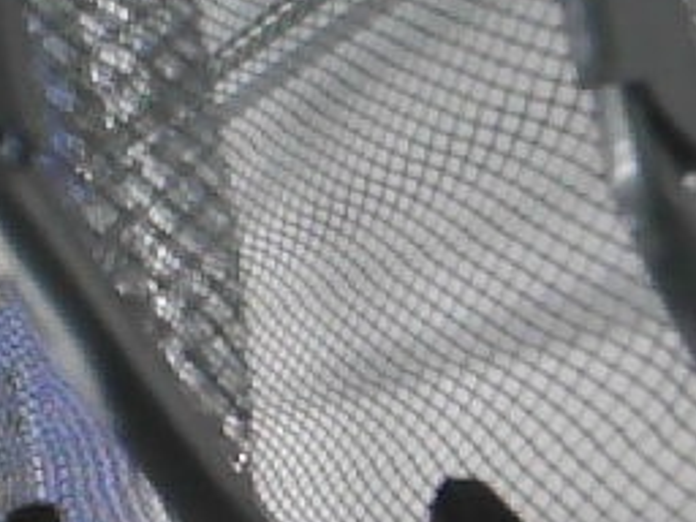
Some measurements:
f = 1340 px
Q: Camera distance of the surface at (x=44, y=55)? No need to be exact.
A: 9 centimeters
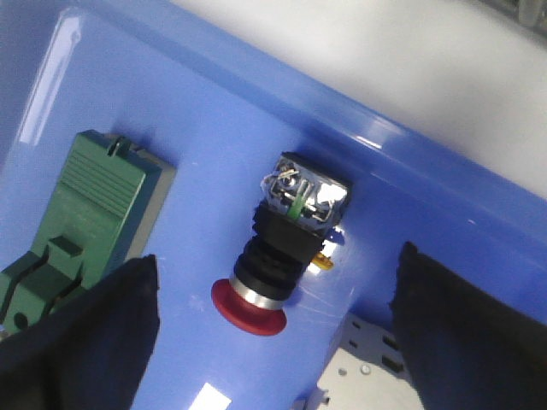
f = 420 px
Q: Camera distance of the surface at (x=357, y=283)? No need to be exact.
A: 21 centimeters
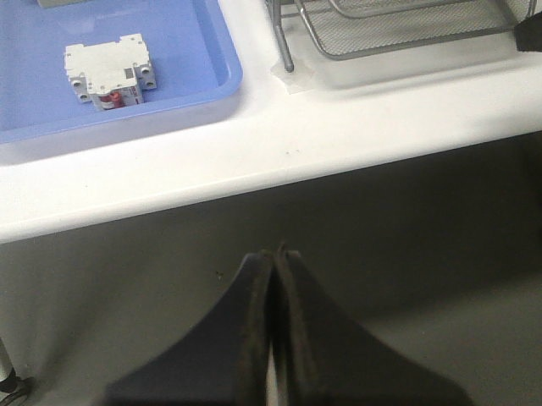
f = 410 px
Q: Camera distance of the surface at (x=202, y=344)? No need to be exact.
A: 7 centimeters
